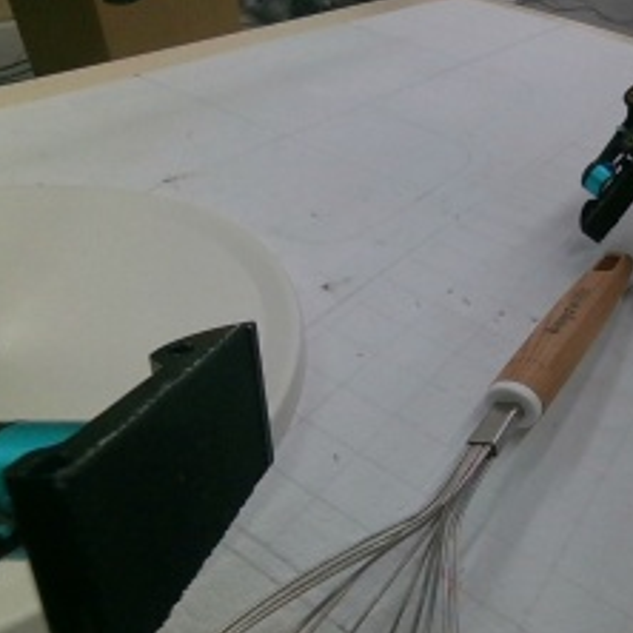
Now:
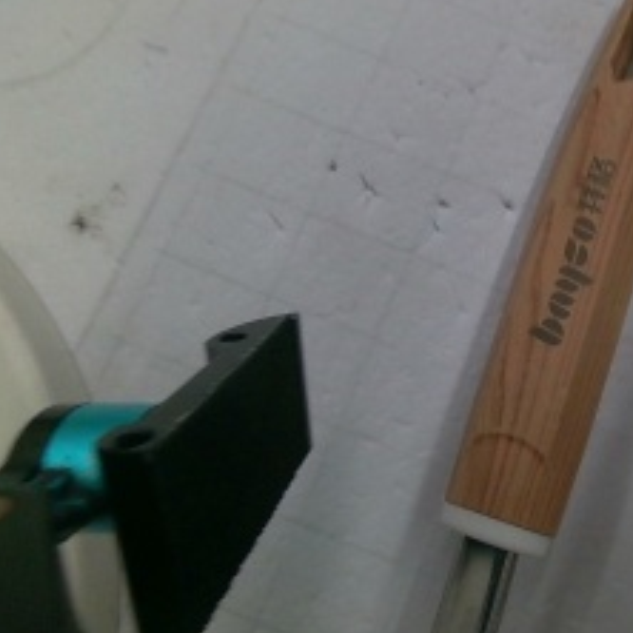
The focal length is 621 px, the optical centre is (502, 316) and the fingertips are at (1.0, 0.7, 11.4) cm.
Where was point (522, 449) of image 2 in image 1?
[534, 362]
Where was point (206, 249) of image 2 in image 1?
[381, 306]
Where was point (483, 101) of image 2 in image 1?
[527, 283]
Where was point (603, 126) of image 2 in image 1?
[587, 281]
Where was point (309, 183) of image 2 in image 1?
[437, 295]
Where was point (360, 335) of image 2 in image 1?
[449, 350]
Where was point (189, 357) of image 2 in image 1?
[359, 340]
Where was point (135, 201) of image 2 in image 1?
[353, 285]
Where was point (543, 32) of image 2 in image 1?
[561, 267]
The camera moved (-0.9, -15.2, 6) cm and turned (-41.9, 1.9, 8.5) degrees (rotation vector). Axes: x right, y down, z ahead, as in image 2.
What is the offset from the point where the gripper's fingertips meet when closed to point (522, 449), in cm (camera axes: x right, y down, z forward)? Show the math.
Same point in image 1: (534, 362)
Lens distortion: small
Without the rotation = (534, 362) rotated by (41.9, -1.9, -8.5) degrees = (485, -167)
Parallax in y = -167 - 449 = -616 px
Pixels from centre = -167 - 316 = -483 px
Depth = (focal length · move down - pixels from centre · move ahead) / parallax = (621 · (-15.2) - (-483) · 6) / (-616) = (-9439.2 - (-2898)) / (-616) = -6541.2 / (-616) = 10.6 cm
Right of the camera = (x - centre x) · depth / focal length = (522 - 502) · 10.6 / 621 = 0.3 cm
Down from the camera = (y - centre y) · depth / focal length = (449 - 316) · 10.6 / 621 = 2.3 cm
Offset = (right, down, depth) - fingertips = (0.3, 2.3, 10.6) - (1.0, 0.7, 11.4) = (-0.7, 1.6, -0.8) cm
Between the fingers? maybe
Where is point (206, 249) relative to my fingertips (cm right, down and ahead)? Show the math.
Same point in image 1: (381, 306)
Lens distortion: small
Without the rotation = (381, 306) rotated by (41.9, -1.9, -8.5) degrees = (269, -228)
Parallax in y = -228 - 249 = -477 px
Pixels from centre = -228 - 316 = -544 px
Depth = (focal length · move down - pixels from centre · move ahead) / parallax = (621 · (-15.2) - (-544) · 6) / (-477) = (-9439.2 - (-3264)) / (-477) = -6175.2 / (-477) = 12.9 cm
Right of the camera = (x - centre x) · depth / focal length = (206 - 502) · 12.9 / 621 = -6.1 cm
Down from the camera = (y - centre y) · depth / focal length = (249 - 316) · 12.9 / 621 = -1.4 cm
Offset = (right, down, depth) - fingertips = (-6.1, -1.4, 12.9) - (1.0, 0.7, 11.4) = (-7.1, -2.1, 1.5) cm
Between the fingers? no
